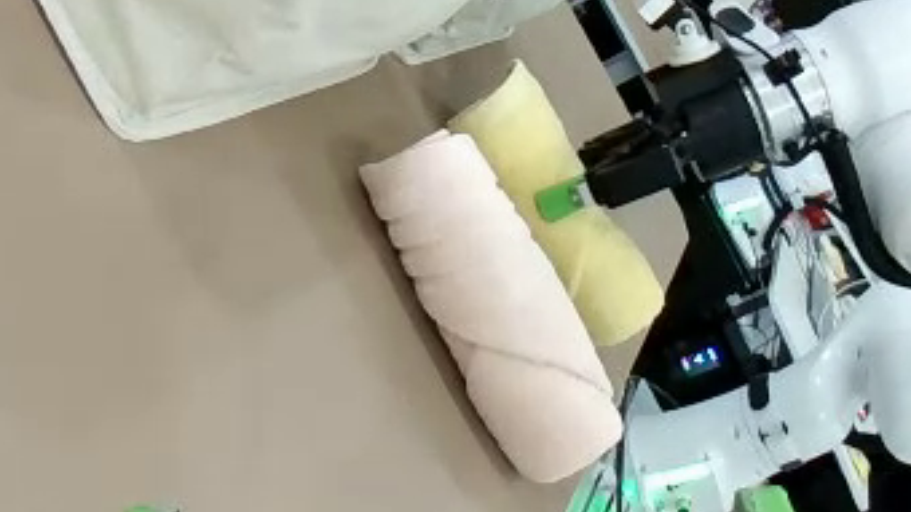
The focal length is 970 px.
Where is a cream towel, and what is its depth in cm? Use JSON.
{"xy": [488, 290], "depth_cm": 54.4}
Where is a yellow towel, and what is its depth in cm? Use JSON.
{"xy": [518, 132], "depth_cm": 69.5}
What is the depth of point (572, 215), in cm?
70.2
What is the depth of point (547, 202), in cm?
69.7
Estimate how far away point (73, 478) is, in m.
0.32
